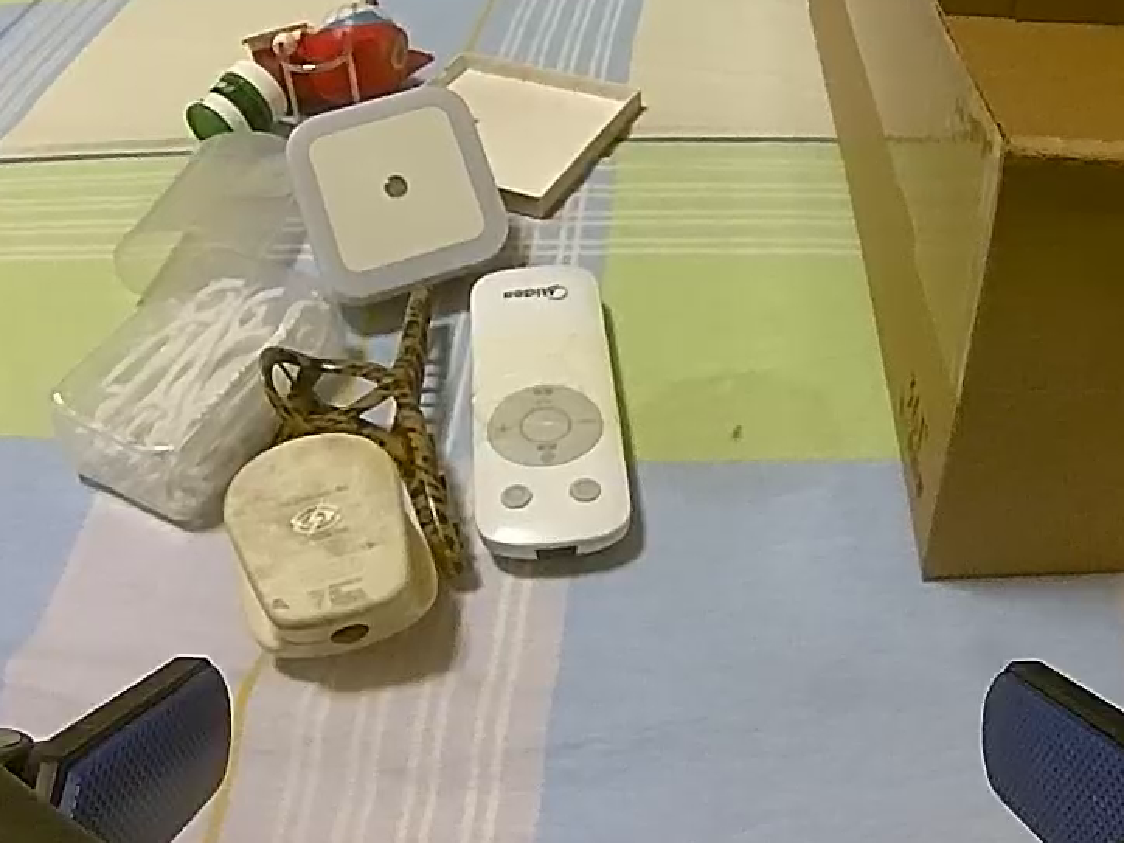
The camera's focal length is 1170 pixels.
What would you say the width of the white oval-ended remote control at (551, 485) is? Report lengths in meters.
Approx. 0.040 meters

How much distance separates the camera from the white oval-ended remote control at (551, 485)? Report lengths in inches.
Approx. 12.0 inches

